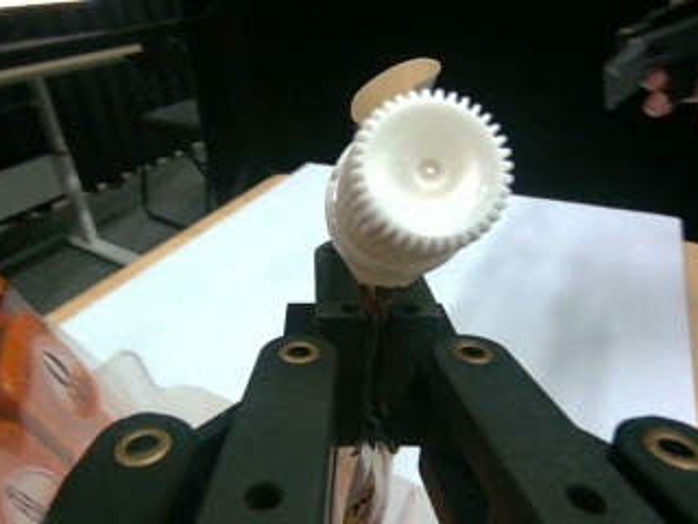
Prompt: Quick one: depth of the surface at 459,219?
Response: 2.9 in.

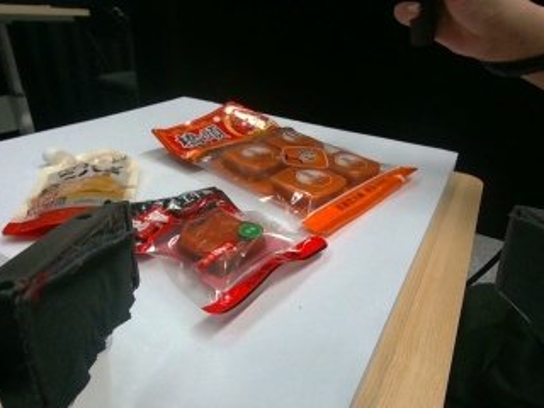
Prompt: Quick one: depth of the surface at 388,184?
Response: 15.1 in.

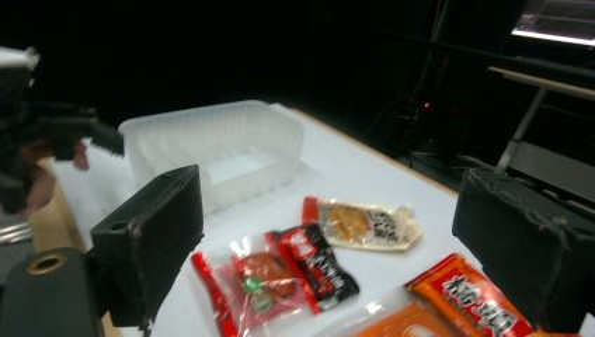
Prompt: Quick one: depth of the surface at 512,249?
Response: 2.8 in.

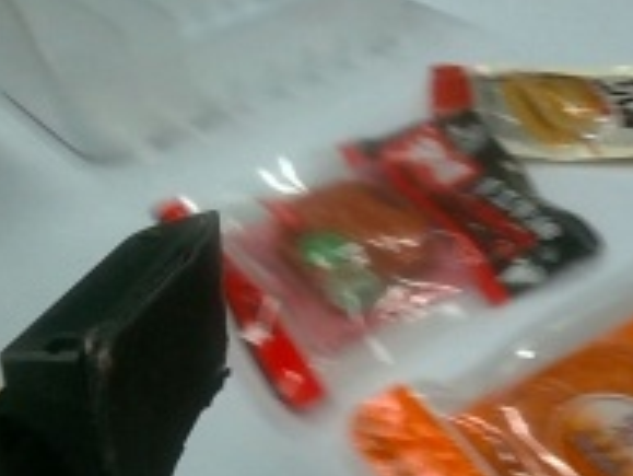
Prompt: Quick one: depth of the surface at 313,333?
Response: 9.8 in.

